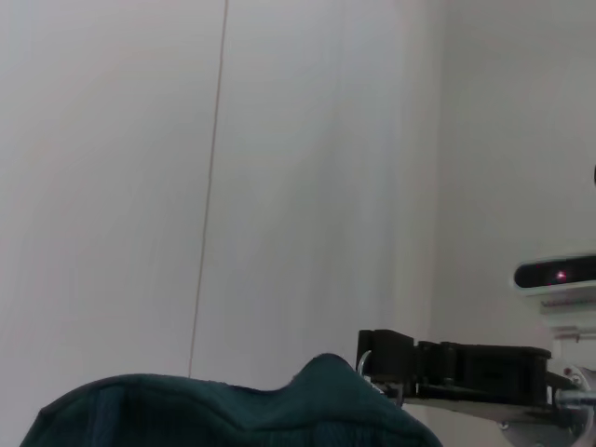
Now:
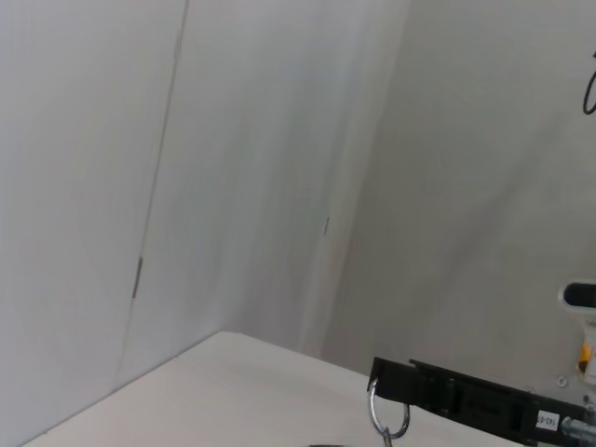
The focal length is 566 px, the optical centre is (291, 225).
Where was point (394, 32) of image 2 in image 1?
[425, 181]
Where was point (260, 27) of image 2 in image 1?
[279, 180]
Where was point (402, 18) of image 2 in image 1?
[432, 169]
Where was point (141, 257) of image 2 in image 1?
[191, 369]
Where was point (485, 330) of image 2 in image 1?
out of view
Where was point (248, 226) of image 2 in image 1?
[297, 352]
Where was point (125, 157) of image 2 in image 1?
[169, 280]
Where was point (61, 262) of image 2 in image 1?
[121, 363]
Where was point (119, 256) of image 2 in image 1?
[171, 365]
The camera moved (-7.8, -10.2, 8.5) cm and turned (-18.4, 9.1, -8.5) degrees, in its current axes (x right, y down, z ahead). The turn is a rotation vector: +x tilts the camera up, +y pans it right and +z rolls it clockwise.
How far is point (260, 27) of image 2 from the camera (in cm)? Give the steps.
Same point in image 1: (279, 180)
Lens distortion: small
Without the rotation = (279, 180) rotated by (18.4, -9.1, 8.5) degrees = (205, -25)
Shift in x = 205 − 260 = -55 px
Pixels from centre = 205 − 291 = -86 px
Depth = (focal length × move right − pixels from centre × move ahead) ÷ shift = (566 × (-7.8) − (-86) × 8.5) ÷ (-55) = (-4414.8 − (-731)) ÷ (-55) = -3683.8 ÷ (-55) = 67.0 cm
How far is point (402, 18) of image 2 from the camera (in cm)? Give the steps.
Same point in image 1: (432, 169)
Lens distortion: small
Without the rotation = (432, 169) rotated by (18.4, -9.1, 8.5) degrees = (368, -6)
Shift in x = 368 − 402 = -34 px
Pixels from centre = 368 − 291 = 77 px
Depth = (focal length × move right − pixels from centre × move ahead) ÷ shift = (566 × (-7.8) − 77 × 8.5) ÷ (-34) = (-4414.8 − 654.5) ÷ (-34) = -5069.3 ÷ (-34) = 149.1 cm
